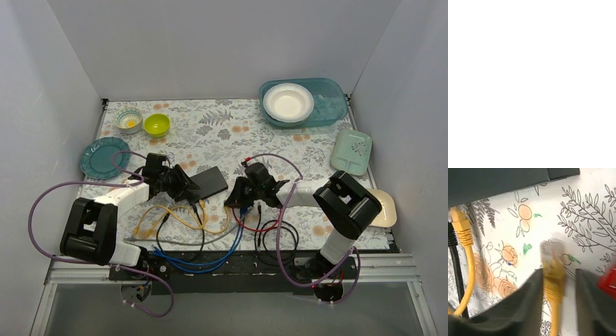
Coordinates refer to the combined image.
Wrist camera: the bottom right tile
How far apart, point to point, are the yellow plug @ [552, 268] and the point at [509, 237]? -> 1.8 inches.
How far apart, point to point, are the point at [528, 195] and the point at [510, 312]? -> 3.6 inches.
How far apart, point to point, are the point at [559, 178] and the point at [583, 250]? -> 1.8 inches.
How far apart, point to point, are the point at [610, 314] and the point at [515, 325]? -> 1.3 inches.
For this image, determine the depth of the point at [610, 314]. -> 3.1 inches.
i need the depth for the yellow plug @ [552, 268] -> 6.4 inches.
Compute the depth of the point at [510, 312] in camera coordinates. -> 3.3 inches.
